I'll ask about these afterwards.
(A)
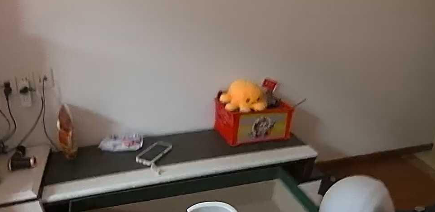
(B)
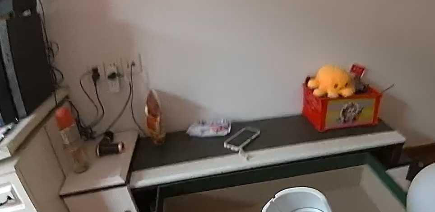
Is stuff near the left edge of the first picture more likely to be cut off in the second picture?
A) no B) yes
A
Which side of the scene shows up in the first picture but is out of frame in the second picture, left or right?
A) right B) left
A
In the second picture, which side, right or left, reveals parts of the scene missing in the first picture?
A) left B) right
A
